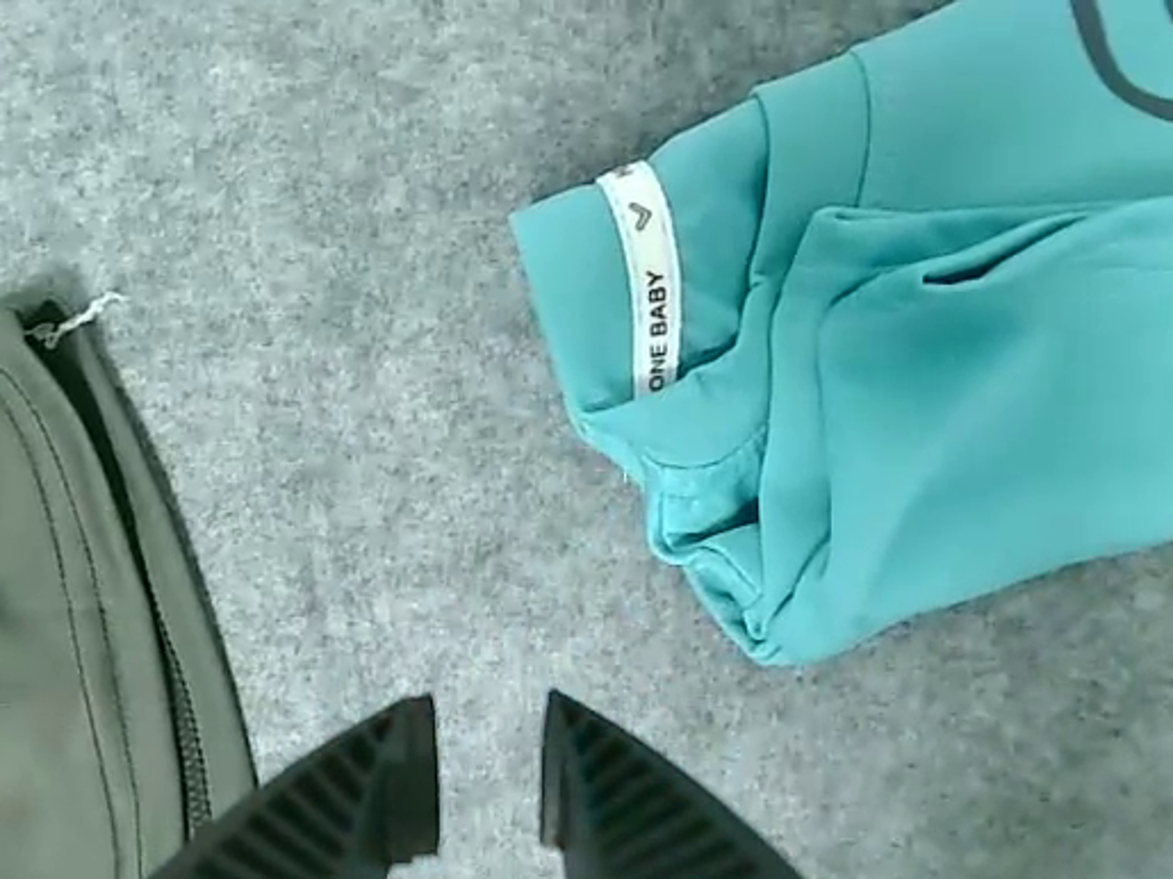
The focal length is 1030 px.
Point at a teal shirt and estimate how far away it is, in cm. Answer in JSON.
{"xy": [950, 392], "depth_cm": 20.2}
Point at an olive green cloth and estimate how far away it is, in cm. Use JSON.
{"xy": [10, 729], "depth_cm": 24.6}
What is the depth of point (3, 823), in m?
0.25
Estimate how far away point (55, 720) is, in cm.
24.6
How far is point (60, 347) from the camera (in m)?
0.23
